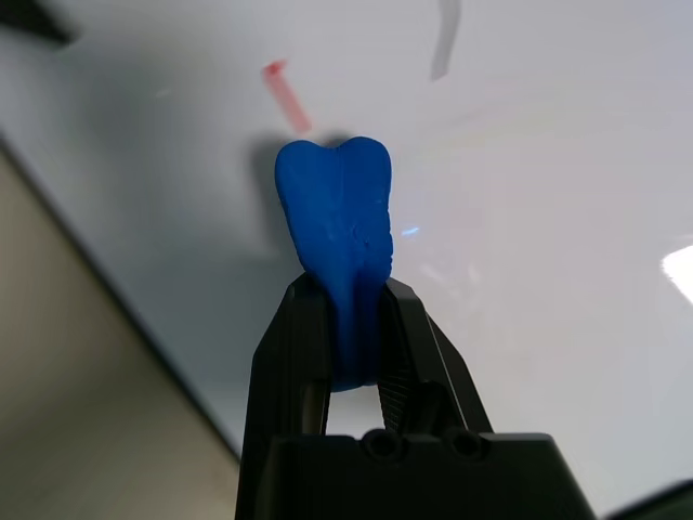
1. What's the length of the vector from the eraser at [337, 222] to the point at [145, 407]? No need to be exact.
Around 12 cm, point to point.
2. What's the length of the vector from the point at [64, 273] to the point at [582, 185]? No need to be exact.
Around 20 cm, point to point.
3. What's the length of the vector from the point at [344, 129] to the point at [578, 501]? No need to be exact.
Around 13 cm, point to point.
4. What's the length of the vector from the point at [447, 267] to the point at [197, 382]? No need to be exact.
Around 11 cm, point to point.
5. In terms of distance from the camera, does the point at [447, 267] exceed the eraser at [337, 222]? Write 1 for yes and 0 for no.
1
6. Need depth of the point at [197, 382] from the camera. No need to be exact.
Roughly 18 cm.
